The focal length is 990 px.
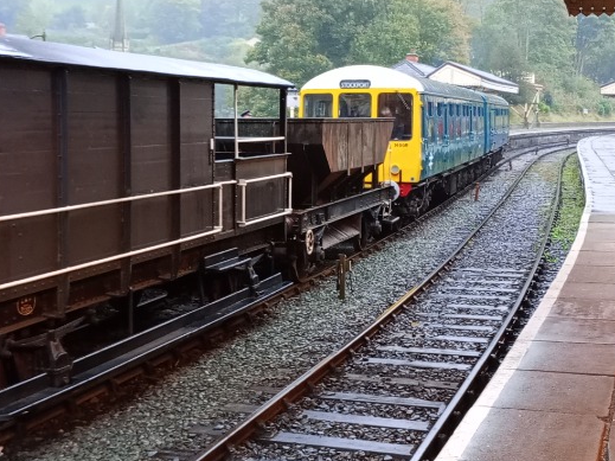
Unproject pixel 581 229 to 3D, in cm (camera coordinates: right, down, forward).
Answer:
(432, -2, 1605)

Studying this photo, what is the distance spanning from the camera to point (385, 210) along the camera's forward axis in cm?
1749

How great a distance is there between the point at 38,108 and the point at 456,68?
161ft

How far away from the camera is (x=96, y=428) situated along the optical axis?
7.25m

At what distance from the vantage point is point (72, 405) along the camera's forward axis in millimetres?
7498

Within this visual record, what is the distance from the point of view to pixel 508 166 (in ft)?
122

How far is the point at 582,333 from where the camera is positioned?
8711mm

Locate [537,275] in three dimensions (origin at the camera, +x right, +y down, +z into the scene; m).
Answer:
(3.06, 0.60, 13.52)

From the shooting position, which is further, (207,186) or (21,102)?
(207,186)

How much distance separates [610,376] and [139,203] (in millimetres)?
3961

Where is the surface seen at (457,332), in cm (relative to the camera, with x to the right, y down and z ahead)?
(155, 105, 1040)

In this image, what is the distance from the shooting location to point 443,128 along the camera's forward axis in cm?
2142

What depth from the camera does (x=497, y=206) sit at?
22.0 metres

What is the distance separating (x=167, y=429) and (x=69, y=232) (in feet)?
5.39

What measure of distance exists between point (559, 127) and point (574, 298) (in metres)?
70.1

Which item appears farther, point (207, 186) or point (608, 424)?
point (207, 186)

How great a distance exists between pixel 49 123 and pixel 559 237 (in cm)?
1168

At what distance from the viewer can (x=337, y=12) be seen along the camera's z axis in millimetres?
50720

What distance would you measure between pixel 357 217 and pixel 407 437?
338 inches

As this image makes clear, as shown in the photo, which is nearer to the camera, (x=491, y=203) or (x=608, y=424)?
(x=608, y=424)

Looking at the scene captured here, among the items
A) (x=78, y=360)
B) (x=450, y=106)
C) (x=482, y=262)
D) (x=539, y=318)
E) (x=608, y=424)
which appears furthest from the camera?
(x=450, y=106)

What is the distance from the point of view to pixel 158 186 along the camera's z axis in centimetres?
870

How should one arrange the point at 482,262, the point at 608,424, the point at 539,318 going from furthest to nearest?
the point at 482,262 > the point at 539,318 > the point at 608,424
